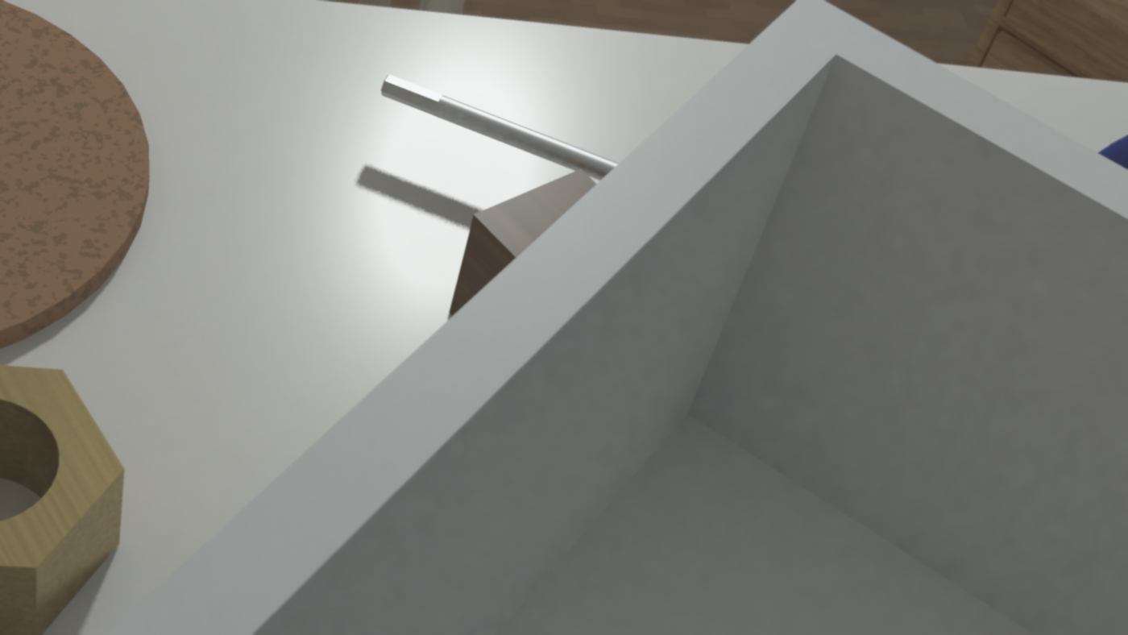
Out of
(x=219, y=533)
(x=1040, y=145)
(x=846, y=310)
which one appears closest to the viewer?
(x=219, y=533)

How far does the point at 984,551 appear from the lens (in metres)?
0.261

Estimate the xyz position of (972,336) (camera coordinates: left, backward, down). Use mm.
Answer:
(-55, -241, 3)

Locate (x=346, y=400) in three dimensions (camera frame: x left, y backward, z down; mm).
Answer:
(33, -271, 13)

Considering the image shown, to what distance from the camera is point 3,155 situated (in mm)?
284

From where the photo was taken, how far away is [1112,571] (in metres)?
0.250

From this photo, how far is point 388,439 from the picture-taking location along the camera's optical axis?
0.560ft

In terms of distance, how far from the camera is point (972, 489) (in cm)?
25.6

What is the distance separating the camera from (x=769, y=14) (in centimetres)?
196.8

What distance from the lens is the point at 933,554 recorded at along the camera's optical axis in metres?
0.267

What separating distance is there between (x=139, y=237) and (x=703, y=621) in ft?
0.352

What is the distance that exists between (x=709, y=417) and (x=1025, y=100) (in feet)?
0.409

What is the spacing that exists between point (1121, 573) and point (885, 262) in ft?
0.181

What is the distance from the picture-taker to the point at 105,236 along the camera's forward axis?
277mm

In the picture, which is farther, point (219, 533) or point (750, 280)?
point (750, 280)

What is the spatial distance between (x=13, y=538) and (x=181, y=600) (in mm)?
77

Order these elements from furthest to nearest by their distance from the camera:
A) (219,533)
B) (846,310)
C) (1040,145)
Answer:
(846,310) > (1040,145) > (219,533)

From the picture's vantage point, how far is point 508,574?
230 mm

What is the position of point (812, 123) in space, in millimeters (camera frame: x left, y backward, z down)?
(-33, -237, -25)

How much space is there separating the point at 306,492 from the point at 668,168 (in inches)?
2.53

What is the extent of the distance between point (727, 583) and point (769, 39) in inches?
3.14

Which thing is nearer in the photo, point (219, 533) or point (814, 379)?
point (219, 533)

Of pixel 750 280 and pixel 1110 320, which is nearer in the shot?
pixel 1110 320
